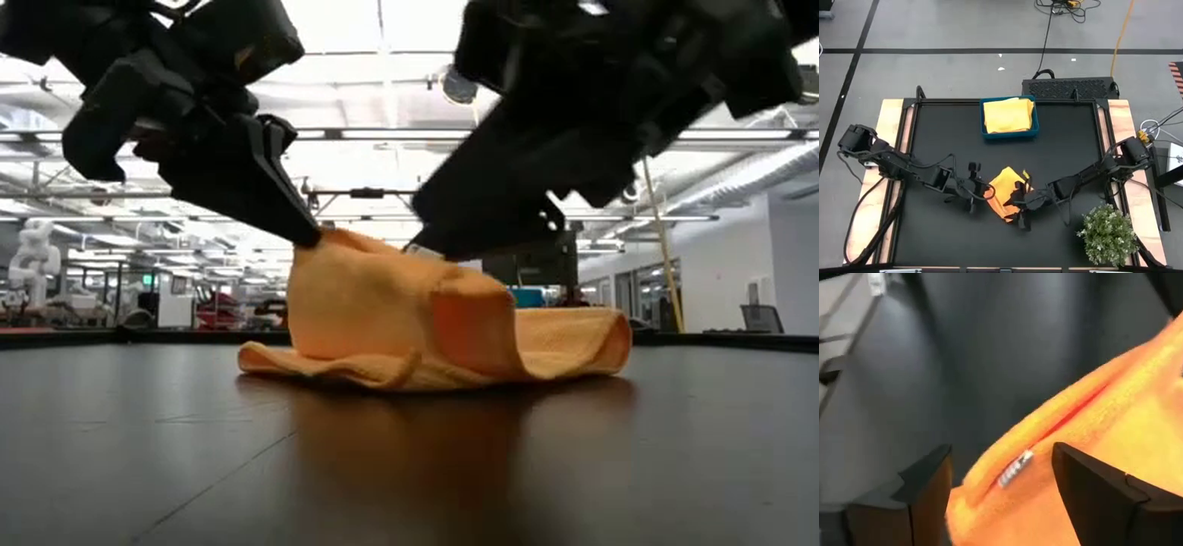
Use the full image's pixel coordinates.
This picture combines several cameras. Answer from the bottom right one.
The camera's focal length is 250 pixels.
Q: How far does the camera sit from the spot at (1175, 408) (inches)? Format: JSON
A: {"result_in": 5.9}
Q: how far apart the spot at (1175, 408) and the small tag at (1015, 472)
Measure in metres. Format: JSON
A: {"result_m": 0.103}
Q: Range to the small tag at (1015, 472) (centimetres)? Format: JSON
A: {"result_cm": 12.0}
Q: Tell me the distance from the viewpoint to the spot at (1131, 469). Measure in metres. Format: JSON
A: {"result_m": 0.142}
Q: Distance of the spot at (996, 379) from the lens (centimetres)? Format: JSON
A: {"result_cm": 21.5}
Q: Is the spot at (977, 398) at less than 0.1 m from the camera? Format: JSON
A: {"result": false}
